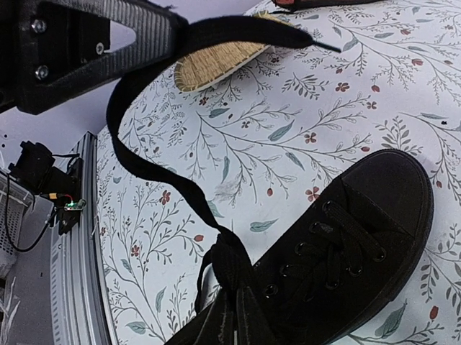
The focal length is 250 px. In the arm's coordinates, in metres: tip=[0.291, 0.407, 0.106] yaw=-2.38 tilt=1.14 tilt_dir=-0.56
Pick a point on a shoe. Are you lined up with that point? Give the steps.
Shoe: at (343, 261)
Spot straight below the gripper: (270, 303)
Gap right in the picture ≈ 0.043 m
Gap up in the picture ≈ 0.019 m
Picture right, in the arm's axes = (cos(yaw), sin(yaw)) = (cos(-2.38), sin(-2.38)) = (-0.724, -0.690)
Picture up, in the arm's axes = (-sin(yaw), cos(yaw)) = (0.690, -0.724)
Move = gap right × picture right + gap up × picture up = 0.043 × (-0.724, -0.690) + 0.019 × (0.690, -0.724) = (-0.018, -0.043) m
Goal = tip + move = (0.291, 0.407) + (-0.018, -0.043) = (0.273, 0.364) m
Distance to move = √((-0.018)² + (-0.043)²) = 0.047 m
Lined up (within 0.02 m)? 0.047 ≥ 0.02, so no
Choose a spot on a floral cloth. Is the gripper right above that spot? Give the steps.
Floral cloth: at (266, 136)
Spot straight below the gripper: (270, 303)
Gap right in the picture ≈ -0.006 m
Gap up in the picture ≈ 0.175 m
Picture right, in the arm's axes = (cos(yaw), sin(yaw)) = (cos(-2.38), sin(-2.38)) = (-0.724, -0.690)
Picture up, in the arm's axes = (-sin(yaw), cos(yaw)) = (0.690, -0.724)
Move = gap right × picture right + gap up × picture up = -0.006 × (-0.724, -0.690) + 0.175 × (0.690, -0.724) = (0.125, -0.123) m
Goal = tip + move = (0.291, 0.407) + (0.125, -0.123) = (0.416, 0.284) m
Distance to move = √(0.125² + (-0.123)²) = 0.175 m
Lined up (within 0.02 m)? 0.175 ≥ 0.02, so no
